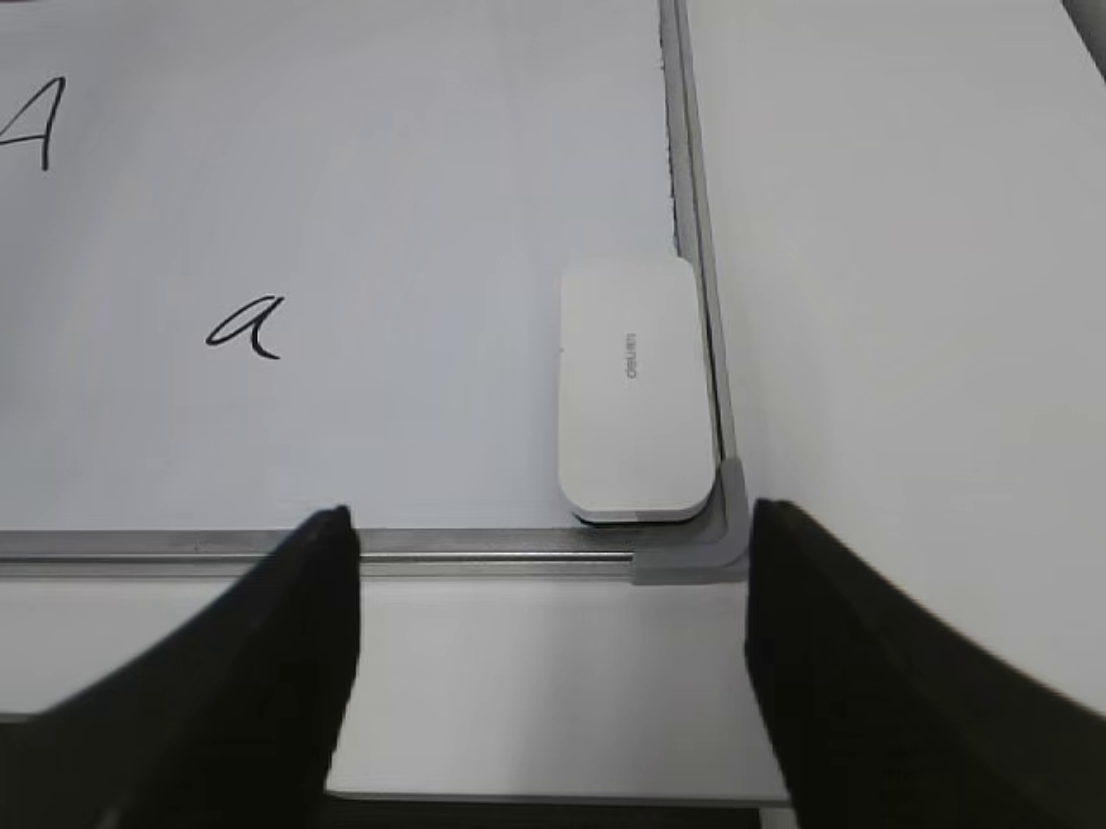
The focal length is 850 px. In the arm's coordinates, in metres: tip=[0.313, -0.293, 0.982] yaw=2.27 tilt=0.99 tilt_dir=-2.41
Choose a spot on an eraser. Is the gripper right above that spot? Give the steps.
Eraser: pixel (635, 391)
Where the gripper would land: (567, 771)
Gap right in the picture ≈ 0.031 m
Gap up in the picture ≈ 0.138 m
Picture right, in the arm's axes = (cos(yaw), sin(yaw)) = (cos(2.27), sin(2.27)) = (-0.644, 0.765)
Picture up, in the arm's axes = (-sin(yaw), cos(yaw)) = (-0.765, -0.644)
Move = gap right × picture right + gap up × picture up = 0.031 × (-0.644, 0.765) + 0.138 × (-0.765, -0.644) = (-0.126, -0.065) m
New position = tip + move = (0.313, -0.293) + (-0.126, -0.065) = (0.187, -0.358) m
Distance to move = √((-0.126)² + (-0.065)²) = 0.142 m
Lined up (within 0.02 m)? 0.142 ≥ 0.02, so no
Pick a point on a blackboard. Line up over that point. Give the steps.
Blackboard: pixel (417, 173)
Where the gripper would land: (567, 771)
Gap right in the picture ≈ -0.078 m
Gap up in the picture ≈ 0.314 m
Picture right, in the arm's axes = (cos(yaw), sin(yaw)) = (cos(2.27), sin(2.27)) = (-0.644, 0.765)
Picture up, in the arm's axes = (-sin(yaw), cos(yaw)) = (-0.765, -0.644)
Move = gap right × picture right + gap up × picture up = -0.078 × (-0.644, 0.765) + 0.314 × (-0.765, -0.644) = (-0.190, -0.262) m
New position = tip + move = (0.313, -0.293) + (-0.190, -0.262) = (0.123, -0.555) m
Distance to move = √((-0.190)² + (-0.262)²) = 0.324 m
Lined up to begin with (within 0.02 m)? 0.324 ≥ 0.02, so no
